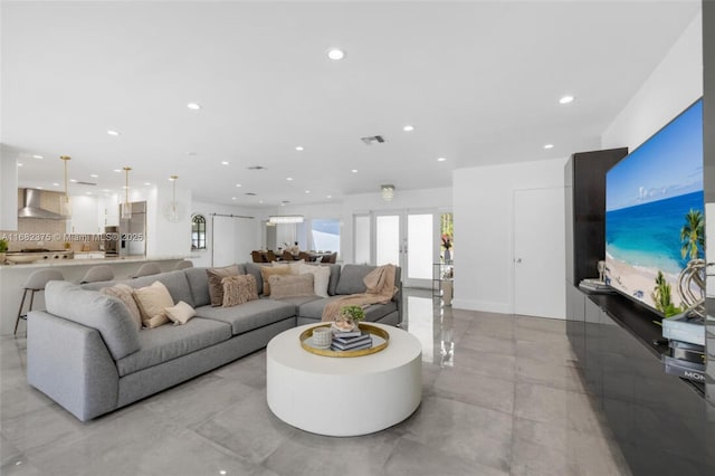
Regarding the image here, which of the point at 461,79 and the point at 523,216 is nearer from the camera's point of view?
the point at 461,79

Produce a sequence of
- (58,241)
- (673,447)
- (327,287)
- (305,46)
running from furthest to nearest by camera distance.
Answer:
1. (58,241)
2. (327,287)
3. (305,46)
4. (673,447)

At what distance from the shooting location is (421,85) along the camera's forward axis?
2.64 m

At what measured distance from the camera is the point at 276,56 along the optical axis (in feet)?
7.30

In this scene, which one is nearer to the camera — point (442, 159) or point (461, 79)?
point (461, 79)

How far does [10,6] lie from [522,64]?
3200 millimetres

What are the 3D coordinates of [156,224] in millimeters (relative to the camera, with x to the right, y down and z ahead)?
(-4619, -322, 7258)

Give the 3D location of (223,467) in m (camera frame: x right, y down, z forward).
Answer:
(-0.74, 1.27, 1.74)

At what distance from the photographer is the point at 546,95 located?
2.82 metres

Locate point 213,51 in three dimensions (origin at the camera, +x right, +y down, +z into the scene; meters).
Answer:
(-0.99, -1.28, 2.17)

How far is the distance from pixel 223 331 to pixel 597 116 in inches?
172

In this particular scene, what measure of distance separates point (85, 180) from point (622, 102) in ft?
29.7

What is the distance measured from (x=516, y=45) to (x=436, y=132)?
65.7 inches

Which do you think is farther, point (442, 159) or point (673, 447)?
point (442, 159)

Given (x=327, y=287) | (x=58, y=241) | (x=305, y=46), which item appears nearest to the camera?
(x=305, y=46)

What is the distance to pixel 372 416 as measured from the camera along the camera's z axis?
2010mm

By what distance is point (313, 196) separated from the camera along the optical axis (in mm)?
9133

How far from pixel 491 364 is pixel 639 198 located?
6.40ft

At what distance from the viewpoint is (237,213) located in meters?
11.7

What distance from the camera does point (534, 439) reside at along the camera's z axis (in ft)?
6.57

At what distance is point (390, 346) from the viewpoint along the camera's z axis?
2.52 meters

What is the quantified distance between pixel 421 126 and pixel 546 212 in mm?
2824

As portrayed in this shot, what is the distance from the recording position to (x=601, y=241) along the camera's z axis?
10.6 ft
